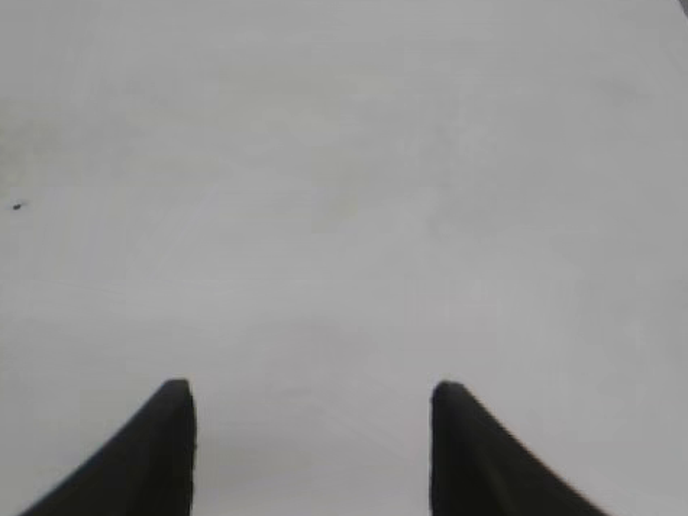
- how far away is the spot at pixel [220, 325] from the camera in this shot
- 15 in
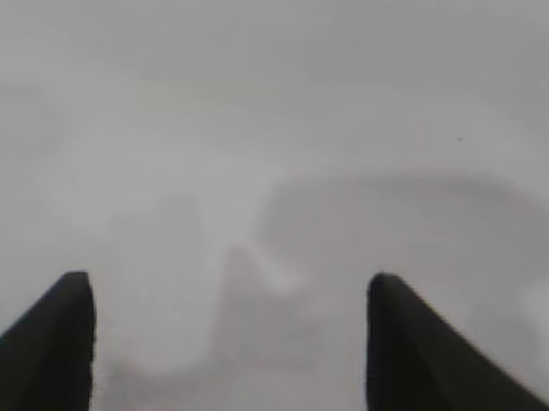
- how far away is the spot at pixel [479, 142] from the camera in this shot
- 10 in
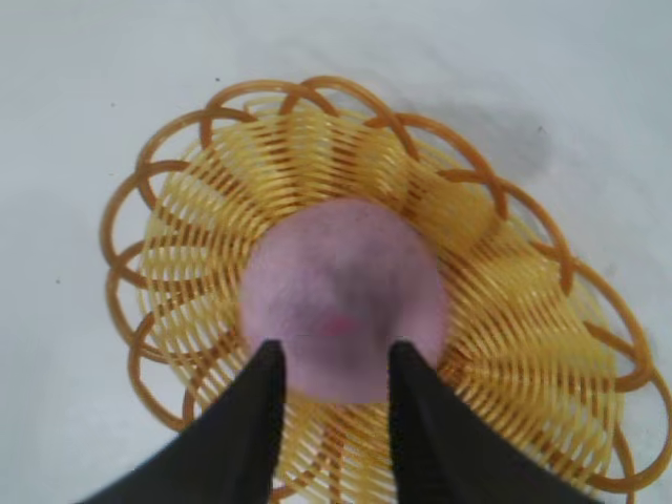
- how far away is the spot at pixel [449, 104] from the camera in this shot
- 8 in
